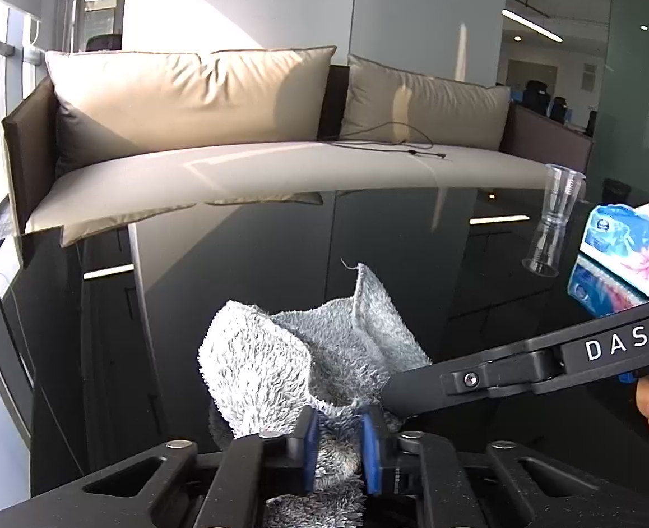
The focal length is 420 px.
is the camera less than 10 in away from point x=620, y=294 no
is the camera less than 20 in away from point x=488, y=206 no
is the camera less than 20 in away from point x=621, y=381 yes
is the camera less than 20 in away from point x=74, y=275 yes
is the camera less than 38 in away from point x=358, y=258 yes
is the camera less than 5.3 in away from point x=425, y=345 no
